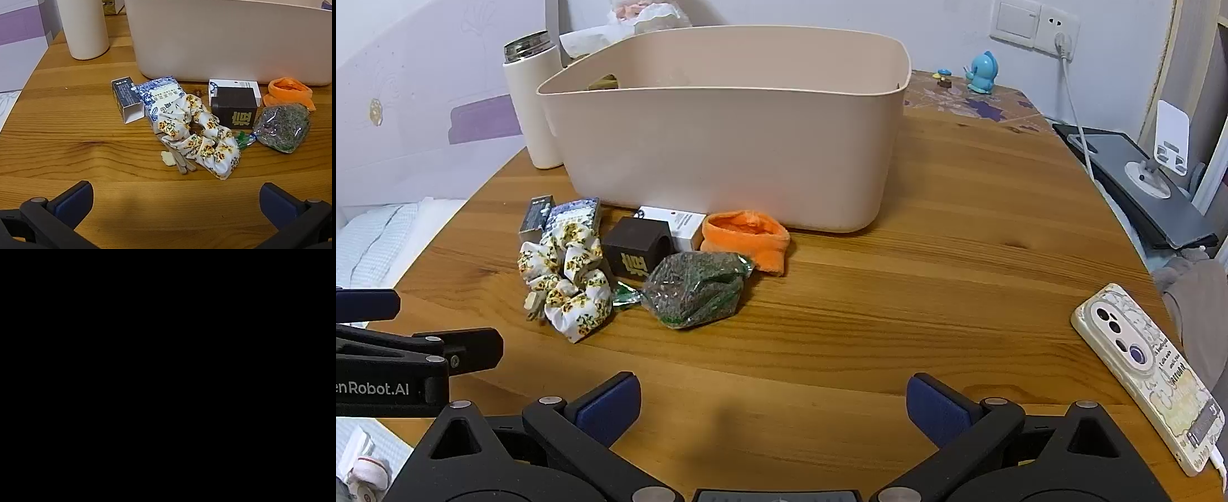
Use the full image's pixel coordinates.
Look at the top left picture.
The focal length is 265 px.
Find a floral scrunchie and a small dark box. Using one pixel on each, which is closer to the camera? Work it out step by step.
Floral scrunchie: at (202, 142), depth ≈ 23.3 cm
Small dark box: at (126, 99), depth ≈ 27.5 cm
Depths: 23.3 < 27.5
Answer: floral scrunchie
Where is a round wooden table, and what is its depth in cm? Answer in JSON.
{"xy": [106, 159], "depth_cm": 25.1}
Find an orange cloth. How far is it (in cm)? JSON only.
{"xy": [290, 92], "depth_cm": 27.5}
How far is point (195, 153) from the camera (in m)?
0.236
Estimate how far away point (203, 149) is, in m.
0.227
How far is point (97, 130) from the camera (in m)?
0.277
